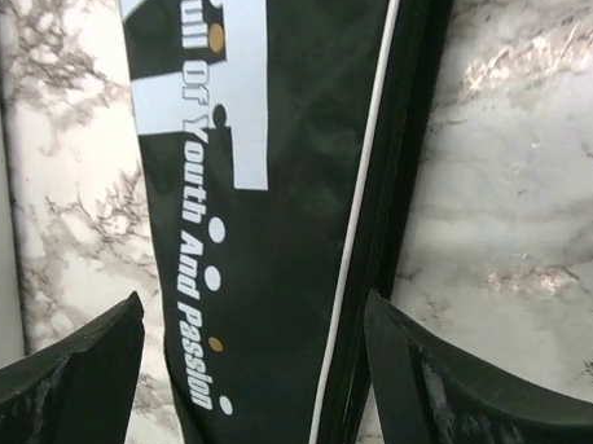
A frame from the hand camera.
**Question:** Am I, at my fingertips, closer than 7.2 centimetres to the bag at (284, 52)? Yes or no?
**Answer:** no

